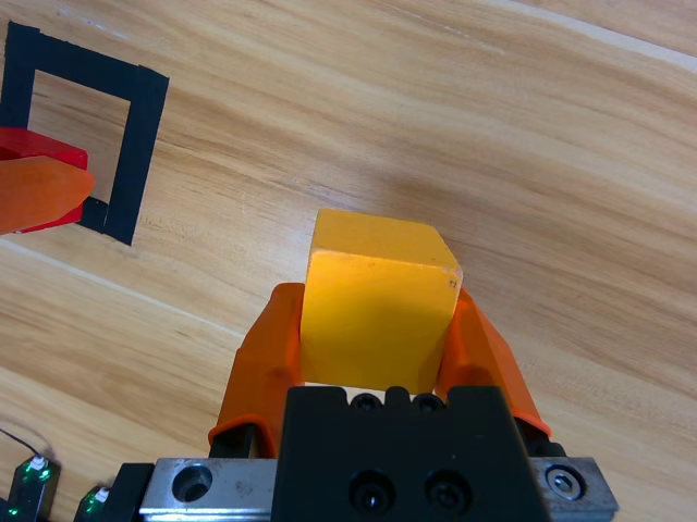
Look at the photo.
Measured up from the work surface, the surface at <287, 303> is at 11.5 cm.
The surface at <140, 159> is 0.0 cm above the work surface.
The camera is 23.7 cm above the work surface.
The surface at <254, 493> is 17.6 cm above the work surface.
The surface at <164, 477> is 17.5 cm above the work surface.
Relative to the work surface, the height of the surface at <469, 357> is 13.5 cm.
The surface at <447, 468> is 17.7 cm above the work surface.
